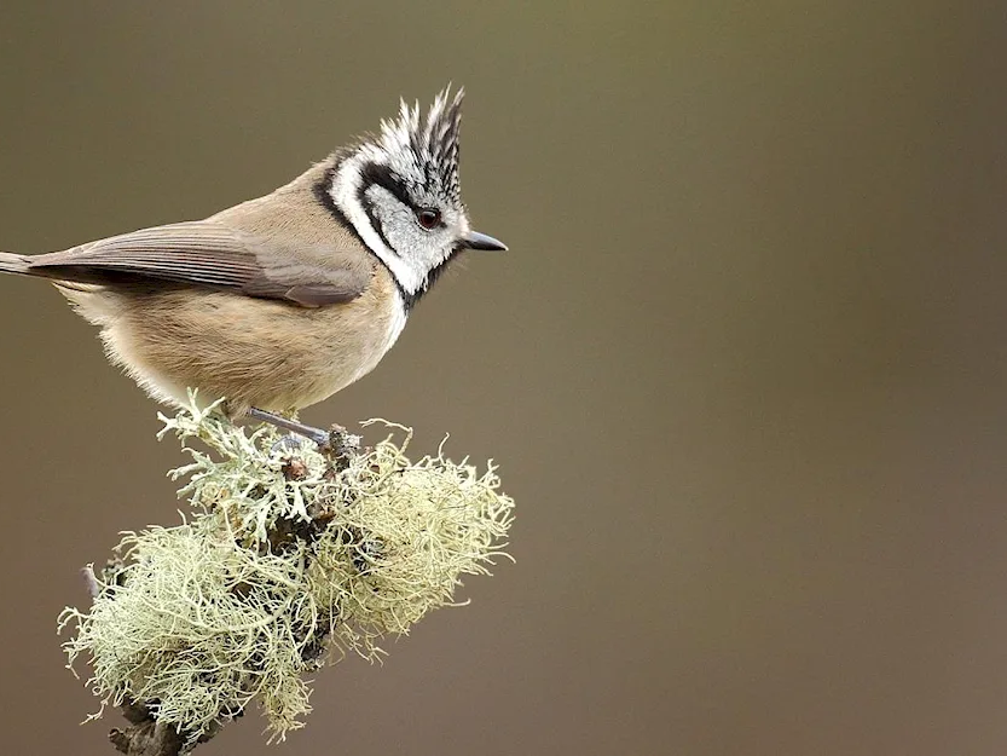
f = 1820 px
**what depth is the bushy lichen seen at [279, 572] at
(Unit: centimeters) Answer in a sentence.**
Looking through the camera, the bushy lichen seen at [279, 572] is about 28.7 centimeters away.

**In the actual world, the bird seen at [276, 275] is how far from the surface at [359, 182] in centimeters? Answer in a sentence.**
Measured point to point, the bird seen at [276, 275] and the surface at [359, 182] are 2.9 centimeters apart.

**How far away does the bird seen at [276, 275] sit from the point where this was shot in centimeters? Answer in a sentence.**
The range from the camera to the bird seen at [276, 275] is 34.6 centimeters.

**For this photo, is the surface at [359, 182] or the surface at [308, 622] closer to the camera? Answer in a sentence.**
Of the surface at [359, 182] and the surface at [308, 622], the shallower in depth is the surface at [308, 622].

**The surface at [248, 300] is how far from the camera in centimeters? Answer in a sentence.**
The photo places the surface at [248, 300] at a depth of 34.5 centimeters.

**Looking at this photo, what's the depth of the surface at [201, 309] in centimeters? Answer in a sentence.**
The distance between the camera and the surface at [201, 309] comes out to 34.1 centimeters.

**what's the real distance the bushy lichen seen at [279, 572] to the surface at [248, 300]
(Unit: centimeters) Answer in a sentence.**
The actual distance between the bushy lichen seen at [279, 572] and the surface at [248, 300] is close to 7.4 centimeters.

